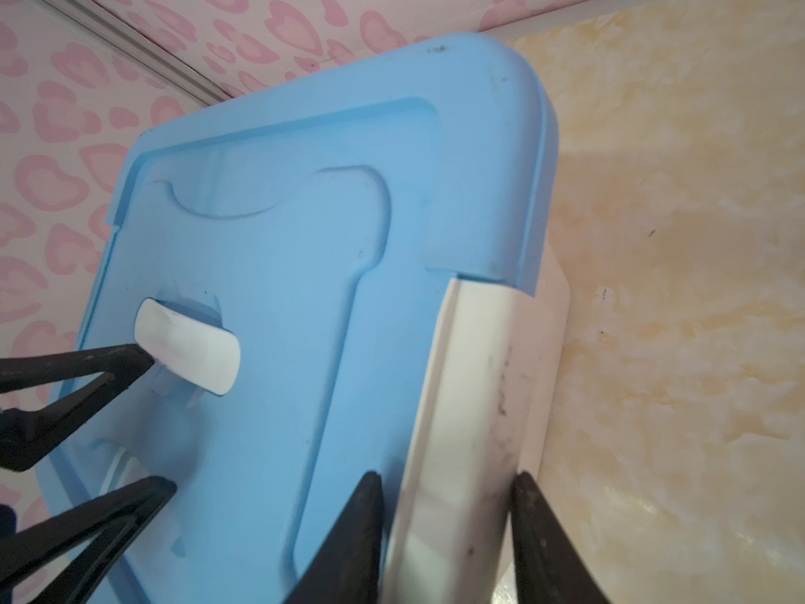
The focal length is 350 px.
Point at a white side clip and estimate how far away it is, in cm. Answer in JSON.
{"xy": [189, 346], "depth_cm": 15.6}
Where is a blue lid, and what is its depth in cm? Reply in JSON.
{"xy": [303, 210], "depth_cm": 13.7}
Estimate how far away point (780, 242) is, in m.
0.20
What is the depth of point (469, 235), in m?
0.09
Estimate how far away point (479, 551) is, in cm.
7.9
